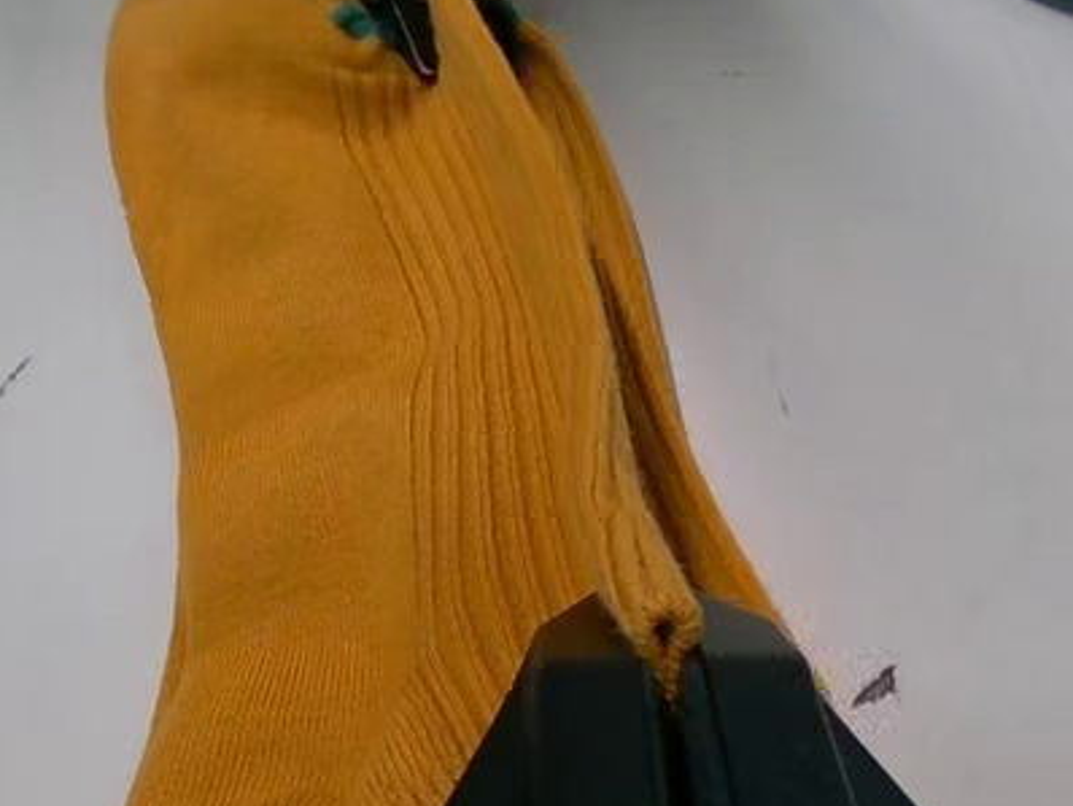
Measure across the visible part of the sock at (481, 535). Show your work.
Physical size: about 7.4 cm
Endpoints: (181, 538), (729, 534)
Size in the image = sqrt((729 - 181)^2 + (538 - 534)^2) = 548 px
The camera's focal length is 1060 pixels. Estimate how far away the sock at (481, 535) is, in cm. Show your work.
Distance from the camera = focal length * physical size / size in the image = 1060 * 7.4 / 548 = 14.3 cm
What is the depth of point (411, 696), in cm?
11.8
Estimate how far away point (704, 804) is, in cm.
6.5
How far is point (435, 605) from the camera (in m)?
0.123
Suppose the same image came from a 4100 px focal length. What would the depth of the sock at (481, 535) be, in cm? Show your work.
Distance from the camera = focal length * physical size / size in the image = 4100 * 7.4 / 548 = 55.4 cm
